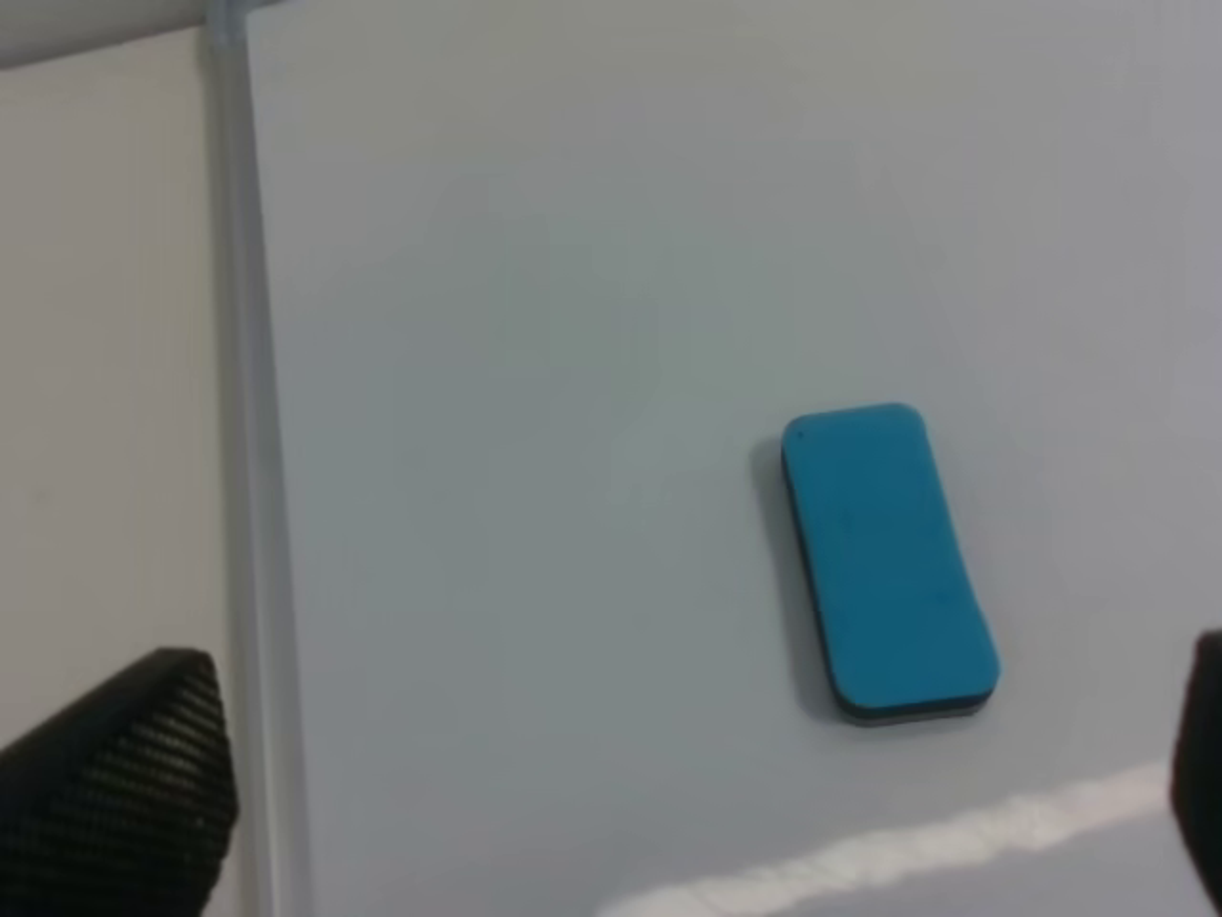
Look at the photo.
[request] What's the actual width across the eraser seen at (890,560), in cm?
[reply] 5.2 centimeters.
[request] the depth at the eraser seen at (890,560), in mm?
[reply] 389 millimeters.
